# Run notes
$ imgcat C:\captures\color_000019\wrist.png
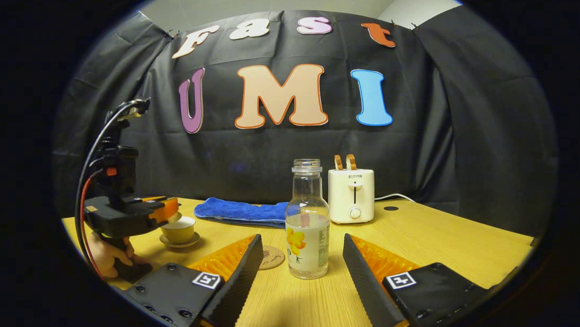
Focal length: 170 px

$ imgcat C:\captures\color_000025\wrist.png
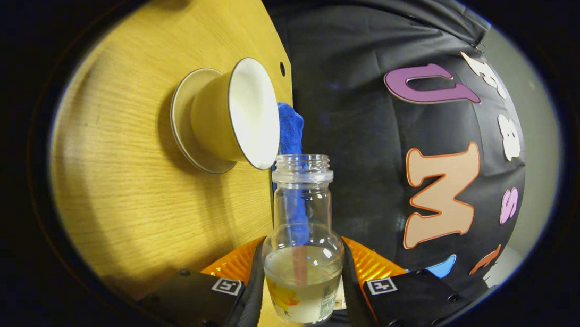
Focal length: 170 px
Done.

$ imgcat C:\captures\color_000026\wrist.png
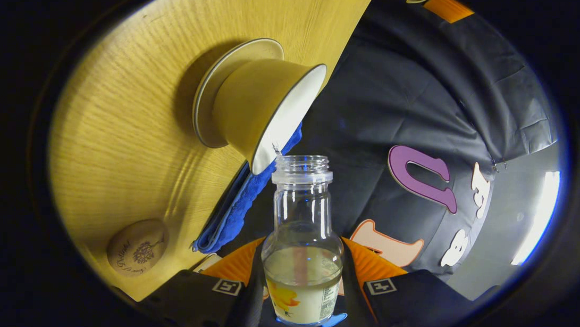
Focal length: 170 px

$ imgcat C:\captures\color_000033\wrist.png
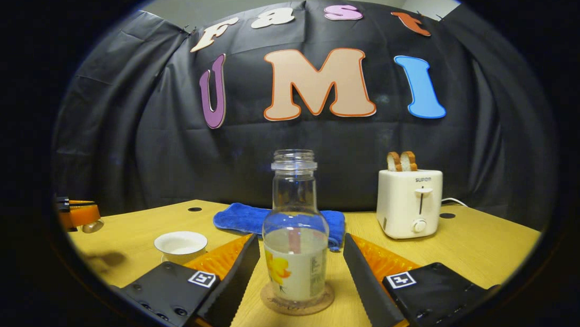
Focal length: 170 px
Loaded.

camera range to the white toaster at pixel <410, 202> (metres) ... 0.28
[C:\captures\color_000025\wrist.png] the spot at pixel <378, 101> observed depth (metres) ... 0.49
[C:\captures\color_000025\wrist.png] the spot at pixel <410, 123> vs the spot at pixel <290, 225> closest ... spot at pixel <290, 225>
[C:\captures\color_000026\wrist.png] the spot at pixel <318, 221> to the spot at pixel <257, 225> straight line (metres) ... 0.47
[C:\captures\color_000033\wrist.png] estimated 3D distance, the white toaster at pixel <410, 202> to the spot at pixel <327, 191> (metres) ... 0.31
